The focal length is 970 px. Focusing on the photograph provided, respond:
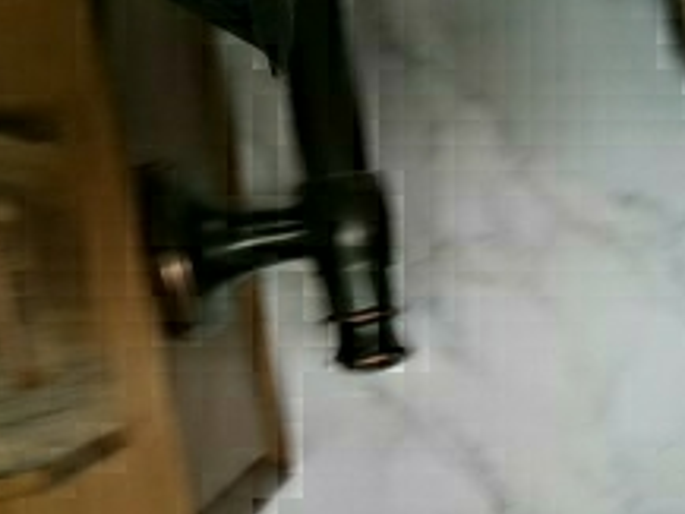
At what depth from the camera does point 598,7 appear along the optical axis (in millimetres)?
340

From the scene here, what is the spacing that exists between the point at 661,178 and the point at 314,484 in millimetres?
165

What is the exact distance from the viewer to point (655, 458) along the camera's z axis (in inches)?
13.44

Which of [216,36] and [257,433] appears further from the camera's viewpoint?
[216,36]

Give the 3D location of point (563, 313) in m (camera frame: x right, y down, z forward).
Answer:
(0.078, 0.020, 0.344)

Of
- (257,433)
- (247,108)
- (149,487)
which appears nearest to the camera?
(149,487)

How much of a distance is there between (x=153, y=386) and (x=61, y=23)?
0.298 feet

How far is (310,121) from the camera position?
272 mm

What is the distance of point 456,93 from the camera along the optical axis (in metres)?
0.348

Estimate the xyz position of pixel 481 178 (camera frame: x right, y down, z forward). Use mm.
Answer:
(49, -28, 347)

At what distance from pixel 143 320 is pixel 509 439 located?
164mm

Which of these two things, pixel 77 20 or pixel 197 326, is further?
pixel 197 326

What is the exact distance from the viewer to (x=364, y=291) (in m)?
0.269

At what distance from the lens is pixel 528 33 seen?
344mm

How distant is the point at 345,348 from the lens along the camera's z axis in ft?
0.888

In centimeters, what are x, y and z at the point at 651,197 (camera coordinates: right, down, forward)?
(10.7, -2.1, 33.9)

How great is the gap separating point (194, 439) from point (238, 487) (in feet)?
0.131

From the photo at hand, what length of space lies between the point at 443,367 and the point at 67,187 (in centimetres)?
16.6

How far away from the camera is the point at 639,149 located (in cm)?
33.9

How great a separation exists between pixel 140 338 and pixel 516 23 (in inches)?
7.31

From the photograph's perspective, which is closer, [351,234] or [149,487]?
[149,487]

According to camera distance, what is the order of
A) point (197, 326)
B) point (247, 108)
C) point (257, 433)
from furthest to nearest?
point (247, 108) > point (257, 433) > point (197, 326)

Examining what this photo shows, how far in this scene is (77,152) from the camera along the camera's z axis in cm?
23.6
